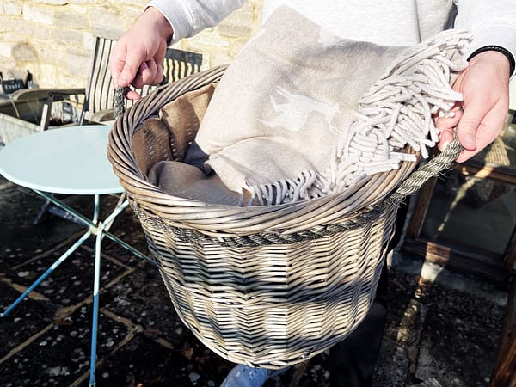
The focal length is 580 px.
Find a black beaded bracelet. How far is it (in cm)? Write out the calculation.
Pixel: (498, 51)
Opposite edges: (475, 50), (515, 64)
Span in the image = √((515 - 475)² + (64 - 50)²) = 42 px
Actual span ≈ 6.4 cm
Distance = focal length × actual span / span in the image = 580 × 6.4 / 42 = 88.4 cm
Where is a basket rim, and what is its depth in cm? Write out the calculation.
Pixel: (236, 214)
Opposite edges: (107, 150), (414, 191)
Span in the image = √((414 - 107)² + (191 - 150)²) = 310 px
Actual span ≈ 43.6 cm
Distance = focal length × actual span / span in the image = 580 × 43.6 / 310 = 81.6 cm
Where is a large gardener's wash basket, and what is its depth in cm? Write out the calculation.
Pixel: (261, 247)
Opposite edges: (108, 154), (371, 298)
Span in the image = √((371 - 108)² + (298 - 154)²) = 300 px
Actual span ≈ 46.6 cm
Distance = focal length × actual span / span in the image = 580 × 46.6 / 300 = 90.1 cm
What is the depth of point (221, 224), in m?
0.793
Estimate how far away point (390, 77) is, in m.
0.955
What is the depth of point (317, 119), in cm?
108.3
